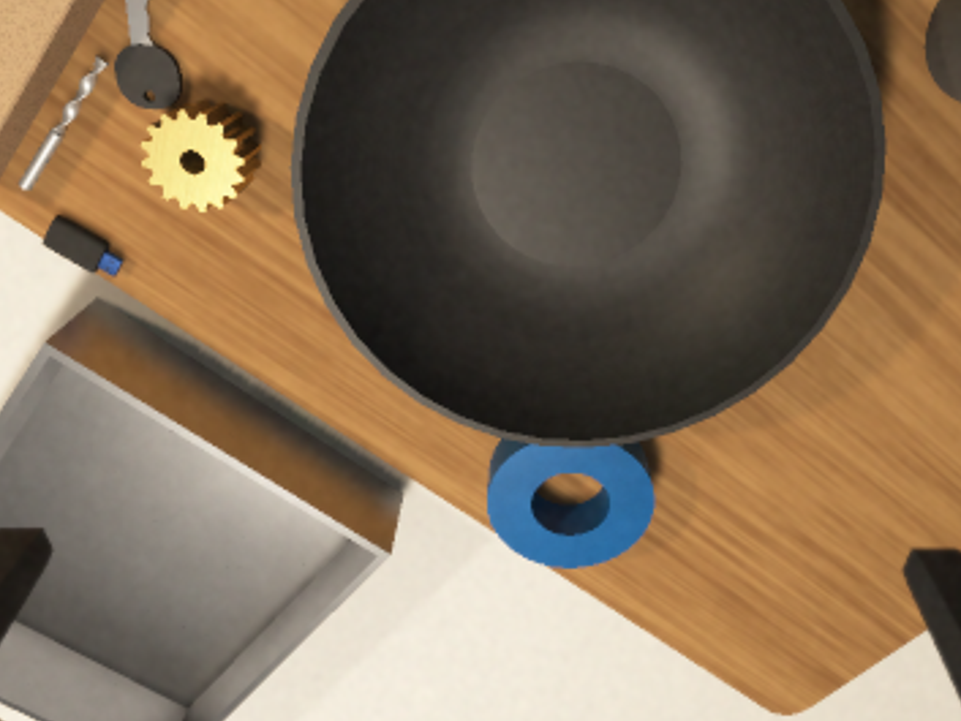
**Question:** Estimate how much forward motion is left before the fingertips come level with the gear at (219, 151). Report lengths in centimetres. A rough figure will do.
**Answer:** Something like 18 cm.

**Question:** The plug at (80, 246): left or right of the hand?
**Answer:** Easy: left.

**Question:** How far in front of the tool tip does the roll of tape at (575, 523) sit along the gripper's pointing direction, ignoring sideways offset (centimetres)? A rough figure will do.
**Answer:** About 17 cm along the axis.

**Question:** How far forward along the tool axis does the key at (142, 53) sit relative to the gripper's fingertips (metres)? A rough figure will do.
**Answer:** Approximately 0.20 m.

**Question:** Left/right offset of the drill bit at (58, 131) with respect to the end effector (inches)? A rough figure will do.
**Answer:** My estimate is 6 in to the left.

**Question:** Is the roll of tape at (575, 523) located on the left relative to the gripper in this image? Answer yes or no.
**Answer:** no

